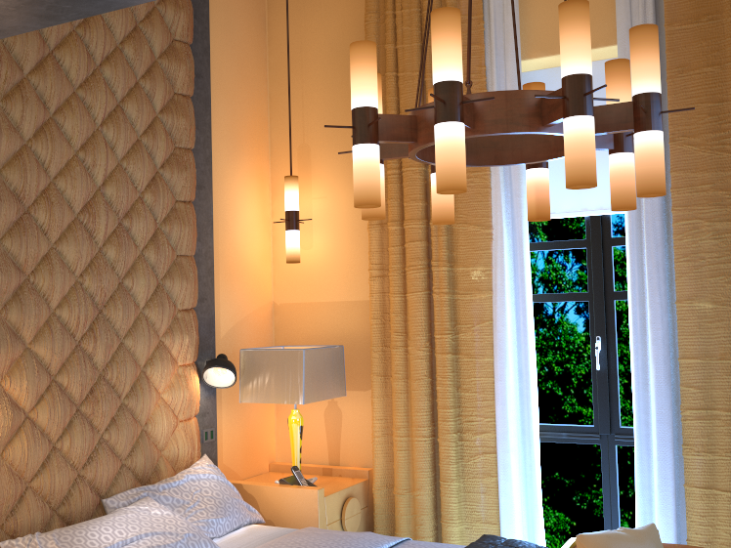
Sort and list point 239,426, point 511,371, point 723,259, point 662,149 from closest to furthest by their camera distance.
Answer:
point 662,149 → point 723,259 → point 511,371 → point 239,426

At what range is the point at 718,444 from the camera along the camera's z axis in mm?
4263

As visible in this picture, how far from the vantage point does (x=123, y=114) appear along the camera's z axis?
4.23 m

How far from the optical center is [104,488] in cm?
400

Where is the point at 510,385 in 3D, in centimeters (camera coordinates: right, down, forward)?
(78, 60, 470)

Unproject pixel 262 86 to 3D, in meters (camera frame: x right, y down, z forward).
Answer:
(-0.67, -1.21, 5.56)

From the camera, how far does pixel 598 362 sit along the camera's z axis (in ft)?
15.8

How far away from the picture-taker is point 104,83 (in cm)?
410

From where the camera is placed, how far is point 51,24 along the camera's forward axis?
145 cm

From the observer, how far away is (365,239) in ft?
17.3

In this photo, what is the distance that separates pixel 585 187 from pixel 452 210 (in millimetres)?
902

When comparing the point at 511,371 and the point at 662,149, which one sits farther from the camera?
the point at 511,371

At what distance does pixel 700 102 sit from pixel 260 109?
2.62 metres

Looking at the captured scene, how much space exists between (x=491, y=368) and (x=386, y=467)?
0.85m

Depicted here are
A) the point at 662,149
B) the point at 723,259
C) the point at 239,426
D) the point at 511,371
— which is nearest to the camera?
the point at 662,149

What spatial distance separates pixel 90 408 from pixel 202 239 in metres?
1.25

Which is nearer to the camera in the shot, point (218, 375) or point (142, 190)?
point (142, 190)

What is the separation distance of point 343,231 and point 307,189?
1.25 ft

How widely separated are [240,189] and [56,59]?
161cm

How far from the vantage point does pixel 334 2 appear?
5.42 m

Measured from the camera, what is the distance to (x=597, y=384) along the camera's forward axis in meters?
4.87

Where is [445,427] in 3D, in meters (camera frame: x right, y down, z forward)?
(0.44, 0.84, 4.78)
